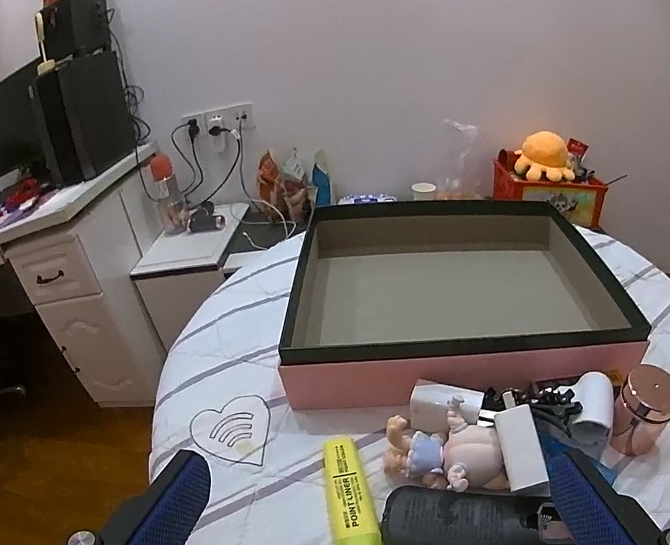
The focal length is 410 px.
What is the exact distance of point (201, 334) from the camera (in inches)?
15.25

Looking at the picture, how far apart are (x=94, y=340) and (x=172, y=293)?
0.950 ft

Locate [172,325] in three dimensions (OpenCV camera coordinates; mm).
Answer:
(-525, 155, 1241)

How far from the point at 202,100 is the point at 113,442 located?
1.158 metres

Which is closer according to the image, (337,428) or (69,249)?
(337,428)

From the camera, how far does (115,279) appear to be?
41.70 inches

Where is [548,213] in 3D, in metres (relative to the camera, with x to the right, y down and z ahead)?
(0.250, -0.078, 0.439)

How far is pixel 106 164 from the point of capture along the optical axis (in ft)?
3.537

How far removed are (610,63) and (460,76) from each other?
551 mm

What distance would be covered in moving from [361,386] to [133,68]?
139.9 centimetres

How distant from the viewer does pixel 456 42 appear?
3.601 ft

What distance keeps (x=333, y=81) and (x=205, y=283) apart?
28.48 inches

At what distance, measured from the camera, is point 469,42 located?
3.579ft

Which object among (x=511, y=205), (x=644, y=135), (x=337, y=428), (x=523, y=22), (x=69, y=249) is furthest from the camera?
(x=644, y=135)

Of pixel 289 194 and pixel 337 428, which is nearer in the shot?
pixel 337 428

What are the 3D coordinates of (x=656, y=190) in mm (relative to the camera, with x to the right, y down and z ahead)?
(1250, -384, 1244)

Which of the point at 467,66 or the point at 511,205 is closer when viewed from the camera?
the point at 511,205

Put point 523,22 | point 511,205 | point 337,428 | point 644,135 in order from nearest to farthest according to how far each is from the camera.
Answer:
point 337,428
point 511,205
point 523,22
point 644,135

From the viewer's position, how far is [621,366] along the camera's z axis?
10.27 inches

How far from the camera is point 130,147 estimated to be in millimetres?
1198

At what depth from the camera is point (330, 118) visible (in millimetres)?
1260

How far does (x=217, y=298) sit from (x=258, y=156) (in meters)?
1.004

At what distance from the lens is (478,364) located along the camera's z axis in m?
0.266
